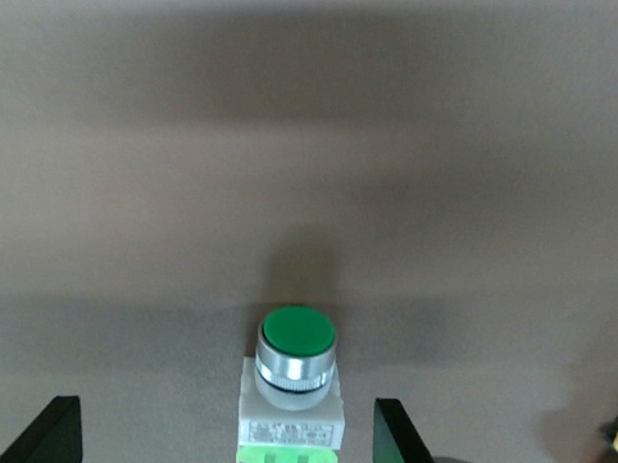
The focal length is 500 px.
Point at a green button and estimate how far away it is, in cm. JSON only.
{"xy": [298, 330], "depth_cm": 16.8}
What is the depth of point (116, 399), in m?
0.206
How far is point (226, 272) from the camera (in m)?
0.175
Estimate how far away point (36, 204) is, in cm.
16.3
